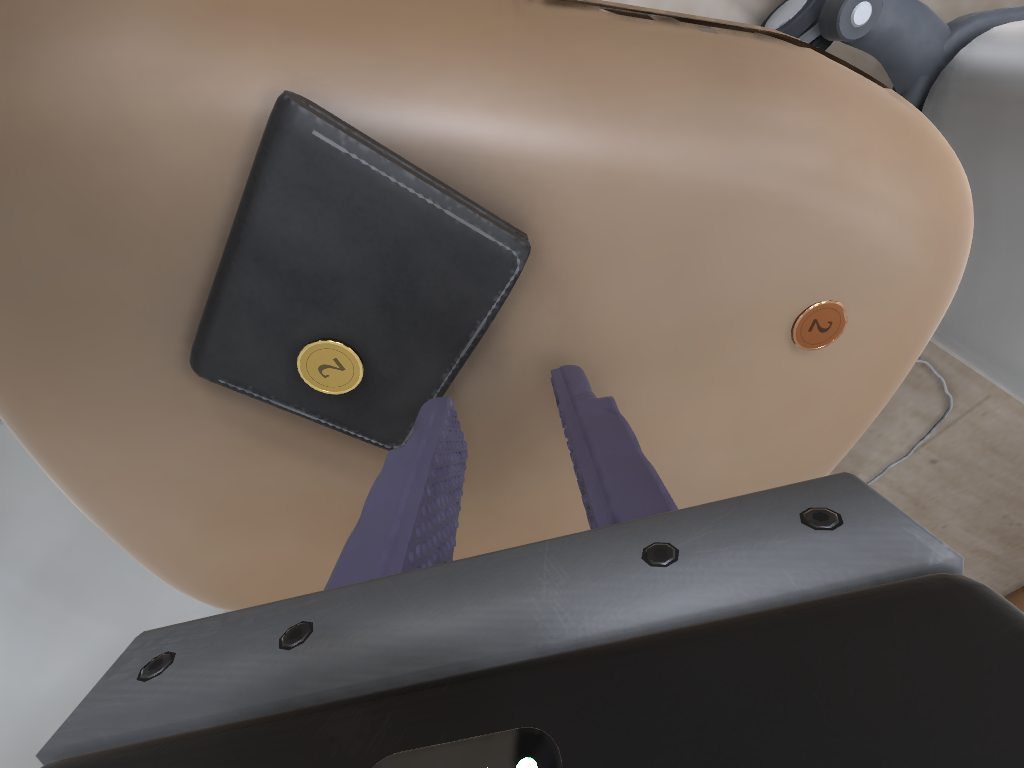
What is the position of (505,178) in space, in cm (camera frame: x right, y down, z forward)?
(-0.2, -7.4, 18.1)

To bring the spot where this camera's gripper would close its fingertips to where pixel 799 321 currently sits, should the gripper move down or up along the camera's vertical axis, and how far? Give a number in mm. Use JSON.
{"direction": "up", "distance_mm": 37}

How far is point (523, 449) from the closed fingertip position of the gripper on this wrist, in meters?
0.076

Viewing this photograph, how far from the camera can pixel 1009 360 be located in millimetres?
516

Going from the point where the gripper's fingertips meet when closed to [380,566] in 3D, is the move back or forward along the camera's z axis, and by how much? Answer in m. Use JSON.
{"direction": "back", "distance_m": 0.090}

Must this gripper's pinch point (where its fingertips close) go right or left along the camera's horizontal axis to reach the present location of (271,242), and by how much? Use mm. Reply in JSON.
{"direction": "left", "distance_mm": 79}

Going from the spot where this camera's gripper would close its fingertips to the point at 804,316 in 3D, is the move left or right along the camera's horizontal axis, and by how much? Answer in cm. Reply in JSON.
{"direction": "right", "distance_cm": 12.9}

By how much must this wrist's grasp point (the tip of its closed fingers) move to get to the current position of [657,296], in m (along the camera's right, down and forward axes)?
(0.063, -0.047, 0.026)

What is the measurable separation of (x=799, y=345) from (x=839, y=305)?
0.074ft

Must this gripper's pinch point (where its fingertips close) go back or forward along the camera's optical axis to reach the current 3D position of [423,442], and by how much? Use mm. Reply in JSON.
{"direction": "back", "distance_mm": 40}

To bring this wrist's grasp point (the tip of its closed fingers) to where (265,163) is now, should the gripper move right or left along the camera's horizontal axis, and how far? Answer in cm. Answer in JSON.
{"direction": "left", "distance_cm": 7.5}

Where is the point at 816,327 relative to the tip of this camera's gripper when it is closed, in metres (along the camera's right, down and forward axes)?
(0.136, -0.035, 0.037)

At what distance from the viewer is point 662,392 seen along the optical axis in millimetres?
241

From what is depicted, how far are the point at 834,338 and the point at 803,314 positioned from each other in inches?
0.89

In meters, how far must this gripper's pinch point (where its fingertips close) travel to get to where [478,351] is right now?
0.045

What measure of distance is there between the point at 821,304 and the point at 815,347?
22mm

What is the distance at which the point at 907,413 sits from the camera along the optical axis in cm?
106.4

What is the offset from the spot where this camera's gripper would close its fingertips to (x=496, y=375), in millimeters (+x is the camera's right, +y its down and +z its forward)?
(-6, -14, 44)

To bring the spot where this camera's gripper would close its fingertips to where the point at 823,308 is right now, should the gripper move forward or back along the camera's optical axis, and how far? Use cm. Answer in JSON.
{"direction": "forward", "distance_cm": 3.2}

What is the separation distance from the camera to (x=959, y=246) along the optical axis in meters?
0.210
